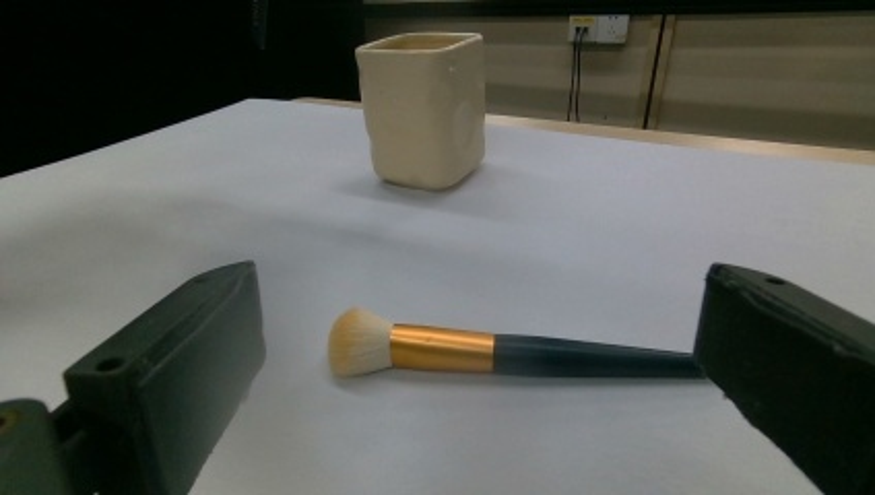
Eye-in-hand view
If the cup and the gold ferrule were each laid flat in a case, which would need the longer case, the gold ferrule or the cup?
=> the cup
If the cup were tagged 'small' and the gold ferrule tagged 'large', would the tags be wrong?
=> yes
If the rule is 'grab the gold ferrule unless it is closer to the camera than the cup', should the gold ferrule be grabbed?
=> no
